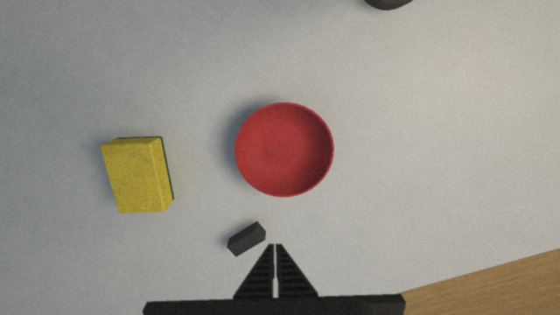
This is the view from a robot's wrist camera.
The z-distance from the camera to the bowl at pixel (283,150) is 37.2 centimeters.
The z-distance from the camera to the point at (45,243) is 42.6 centimeters.
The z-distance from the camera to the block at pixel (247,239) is 39.8 centimeters.
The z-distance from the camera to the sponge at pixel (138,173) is 34.4 centimeters.
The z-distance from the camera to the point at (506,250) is 44.6 centimeters.
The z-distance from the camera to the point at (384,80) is 34.4 centimeters.
